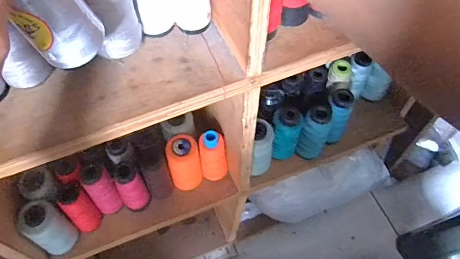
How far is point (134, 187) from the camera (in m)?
0.573
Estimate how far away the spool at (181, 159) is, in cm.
60.3
